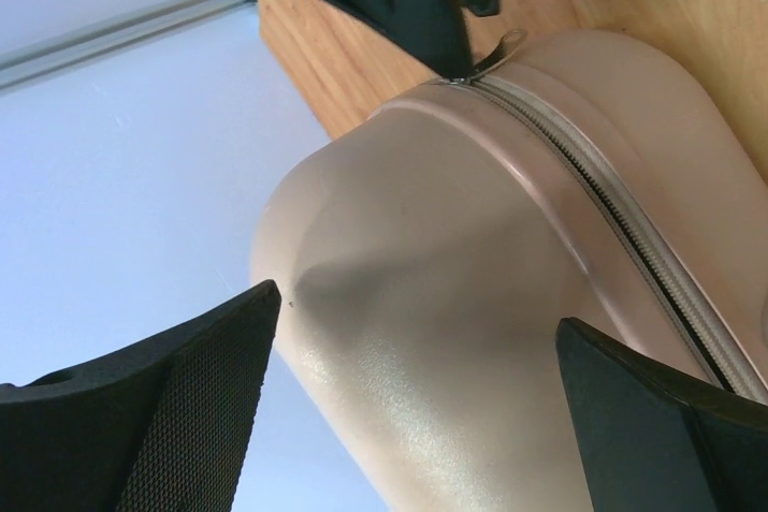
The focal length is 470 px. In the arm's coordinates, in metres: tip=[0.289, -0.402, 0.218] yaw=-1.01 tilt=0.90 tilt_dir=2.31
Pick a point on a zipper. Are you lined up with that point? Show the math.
Zipper: at (710, 340)
Where the gripper would land, going straight down: (420, 316)
Offset right in the image ~ 0.063 m
Offset up in the image ~ -0.005 m
Image right, in the arm's axes = (cos(yaw), sin(yaw)) = (cos(-1.01), sin(-1.01)) = (0.532, -0.847)
Image up, in the arm's axes = (-sin(yaw), cos(yaw)) = (0.847, 0.532)
Move = offset right * image right + offset up * image up = 0.063 * (0.532, -0.847) + (-0.005) * (0.847, 0.532) = (0.029, -0.056) m
Target = tip + move = (0.289, -0.402) + (0.029, -0.056) = (0.318, -0.458) m
Length of the move = sqrt(0.029**2 + (-0.056)**2) = 0.063 m
Lined up (within 0.02 m)? 0.063 >= 0.02, so no
